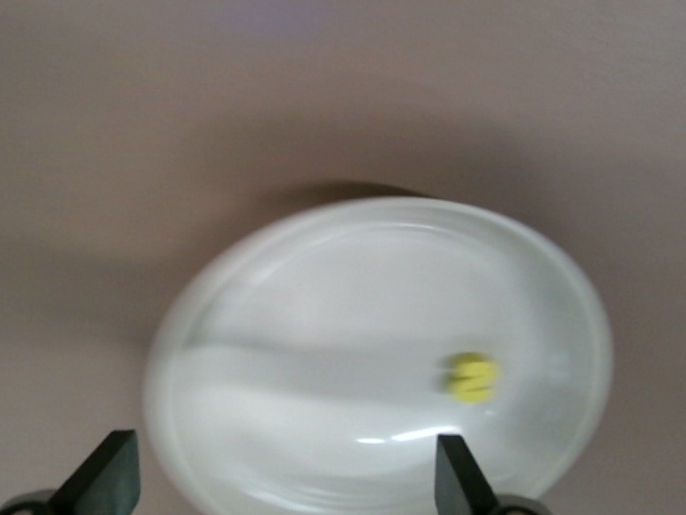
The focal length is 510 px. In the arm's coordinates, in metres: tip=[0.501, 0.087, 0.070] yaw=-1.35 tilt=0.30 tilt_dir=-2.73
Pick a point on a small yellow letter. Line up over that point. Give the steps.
Small yellow letter: pixel (472, 377)
Going straight down, the gripper lands at: (289, 331)
Gap right in the picture ≈ 0.084 m
Gap up in the picture ≈ -0.027 m
Picture right, in the arm's axes = (cos(yaw), sin(yaw)) = (cos(-1.35), sin(-1.35)) = (0.219, -0.976)
Picture up, in the arm's axes = (-sin(yaw), cos(yaw)) = (0.976, 0.219)
Move = gap right · picture right + gap up · picture up = 0.084 · (0.219, -0.976) + (-0.027) · (0.976, 0.219) = (-0.008, -0.088) m
New position = tip + move = (0.501, 0.087) + (-0.008, -0.088) = (0.493, -0.001) m
Distance to move = √((-0.008)² + (-0.088)²) = 0.088 m
Lined up before moving (within 0.02 m)? 0.088 ≥ 0.02, so no
